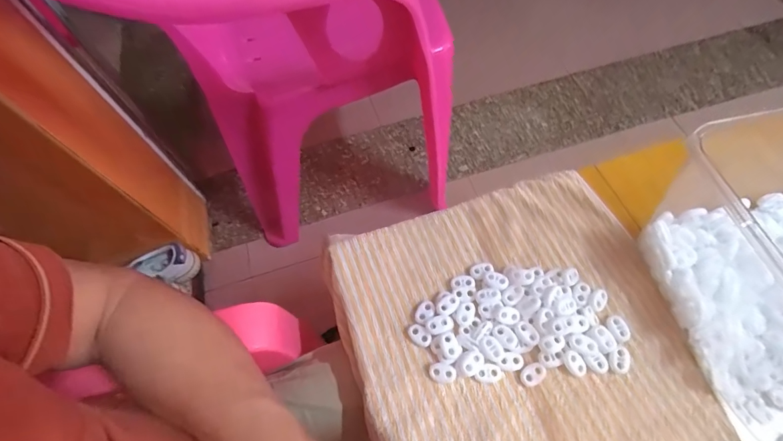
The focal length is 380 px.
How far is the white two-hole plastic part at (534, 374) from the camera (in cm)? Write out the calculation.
Edges: (519, 375), (546, 374)
Physical size ~ 2.2 cm
Size in the image = sqrt((546 - 519)**2 + (375 - 374)**2) = 27 px
Depth = focal length * physical size / size in the image = 380 * 2.2 / 27 = 31.0 cm
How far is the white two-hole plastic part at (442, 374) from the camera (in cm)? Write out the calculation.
Edges: (428, 373), (457, 373)
Physical size ~ 2.4 cm
Size in the image = 457 - 428 = 29 px
Depth = focal length * physical size / size in the image = 380 * 2.4 / 29 = 31.4 cm
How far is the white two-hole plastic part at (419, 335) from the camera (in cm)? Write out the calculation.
Edges: (410, 325), (428, 346)
Physical size ~ 2.4 cm
Size in the image = sqrt((428 - 410)**2 + (346 - 325)**2) = 28 px
Depth = focal length * physical size / size in the image = 380 * 2.4 / 28 = 32.6 cm
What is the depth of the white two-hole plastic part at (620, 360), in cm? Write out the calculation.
Edges: (619, 346), (619, 374)
Physical size ~ 2.3 cm
Size in the image = 374 - 346 = 28 px
Depth = focal length * physical size / size in the image = 380 * 2.3 / 28 = 31.2 cm
